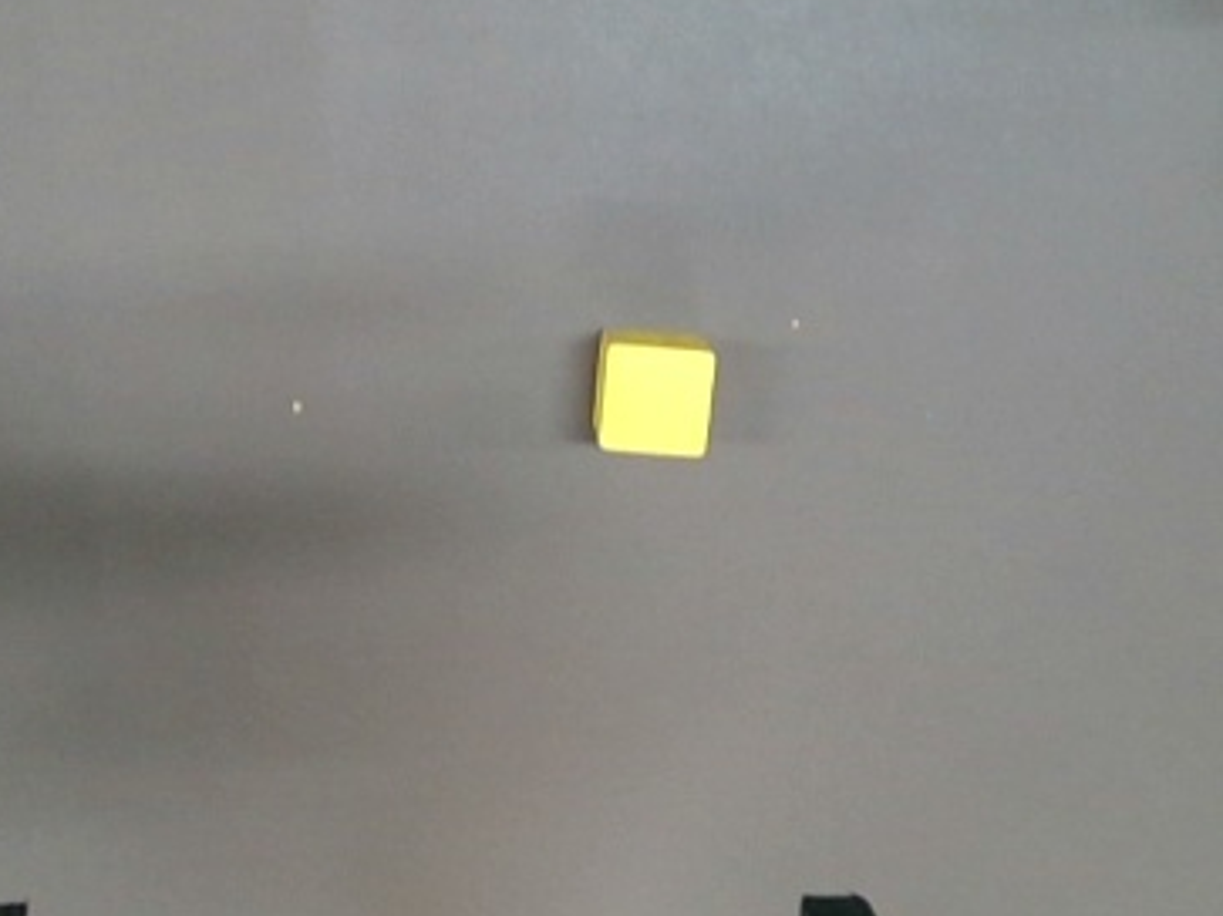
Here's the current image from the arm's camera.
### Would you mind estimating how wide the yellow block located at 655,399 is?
about 5.4 centimeters

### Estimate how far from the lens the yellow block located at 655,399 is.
about 60.1 centimeters

